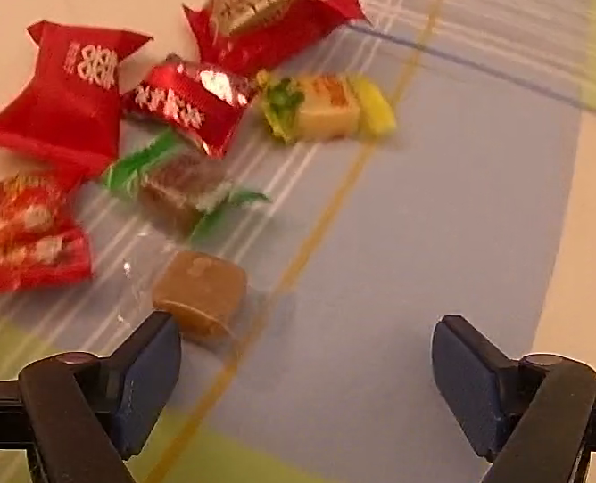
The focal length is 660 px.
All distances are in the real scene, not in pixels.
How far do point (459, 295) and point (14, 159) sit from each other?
5.78 inches

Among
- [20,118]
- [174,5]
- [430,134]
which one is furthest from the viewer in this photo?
[174,5]

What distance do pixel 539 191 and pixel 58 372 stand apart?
0.173m

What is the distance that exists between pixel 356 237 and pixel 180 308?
0.059 m

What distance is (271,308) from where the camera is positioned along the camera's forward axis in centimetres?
18.2

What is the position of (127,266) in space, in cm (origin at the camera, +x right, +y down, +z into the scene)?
(-4.8, 0.8, 18.6)

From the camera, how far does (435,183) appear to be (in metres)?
0.215

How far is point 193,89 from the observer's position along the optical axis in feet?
0.701

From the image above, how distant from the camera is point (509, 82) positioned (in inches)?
9.90

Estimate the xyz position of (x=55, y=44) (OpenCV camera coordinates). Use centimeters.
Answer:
(-8.1, -6.4, 20.6)

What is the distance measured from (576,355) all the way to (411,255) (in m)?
0.057

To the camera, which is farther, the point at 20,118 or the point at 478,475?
the point at 20,118

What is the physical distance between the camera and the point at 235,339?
17.5 cm

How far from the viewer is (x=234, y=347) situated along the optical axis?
17.4 cm

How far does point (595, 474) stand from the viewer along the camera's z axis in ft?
0.492

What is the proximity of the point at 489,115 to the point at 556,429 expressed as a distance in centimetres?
18.2

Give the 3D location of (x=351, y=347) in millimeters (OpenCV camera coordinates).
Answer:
(14, 28, 176)

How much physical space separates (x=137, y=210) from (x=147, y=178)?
0.015m

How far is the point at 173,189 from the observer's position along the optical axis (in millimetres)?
186

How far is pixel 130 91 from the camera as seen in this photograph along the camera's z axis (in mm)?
221

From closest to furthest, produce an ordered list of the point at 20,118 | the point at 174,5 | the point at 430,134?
the point at 20,118, the point at 430,134, the point at 174,5

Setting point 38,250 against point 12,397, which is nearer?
point 12,397

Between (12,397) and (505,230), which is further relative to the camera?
(505,230)
